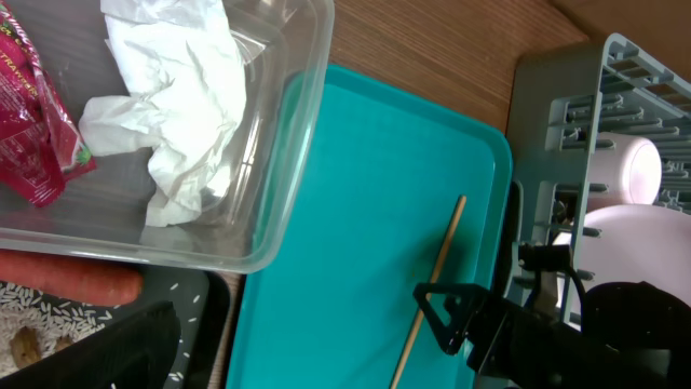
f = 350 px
Relative to my fingertips, how far to the side is the red wrapper? Use a full sentence.
The side-to-side move that centers the gripper on the red wrapper is 18.6 cm left.
How much does the wrist need to advance for the fingertips to be even with the red wrapper? Use a full sentence.
Measured along the approach axis, the fingertips are short of the red wrapper by 13.3 cm.
